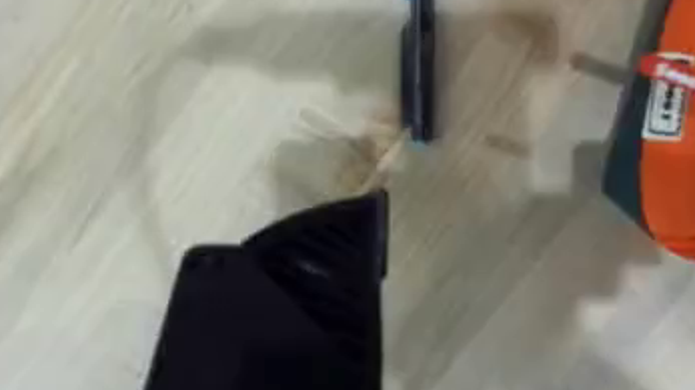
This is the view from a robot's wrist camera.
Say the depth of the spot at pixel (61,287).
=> approximately 14.5in
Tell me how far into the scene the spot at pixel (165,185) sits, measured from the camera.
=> approximately 14.2in
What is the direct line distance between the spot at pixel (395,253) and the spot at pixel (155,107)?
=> approximately 5.4in
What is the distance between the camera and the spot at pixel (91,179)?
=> approximately 14.3in
